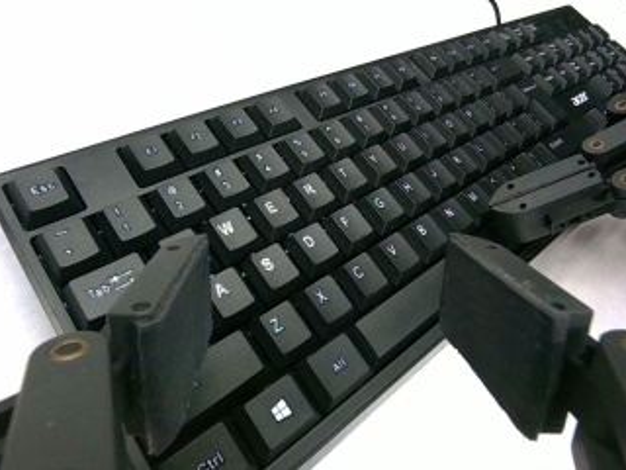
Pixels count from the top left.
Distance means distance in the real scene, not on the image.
<question>How far does point column 286, row 171 sit from point column 315, row 47? No need to be exact.</question>
<answer>13 cm</answer>
<question>Determine whether point column 286, row 171 is located at a distance greater than 40 cm from the camera.</question>
<answer>No</answer>
<question>How far is point column 315, row 47 from where the picture was taken? No need to be exact.</question>
<answer>26 cm</answer>
<question>What's the straight distance from point column 282, row 42 over to point column 4, row 24? No need to be exact.</question>
<answer>14 cm</answer>
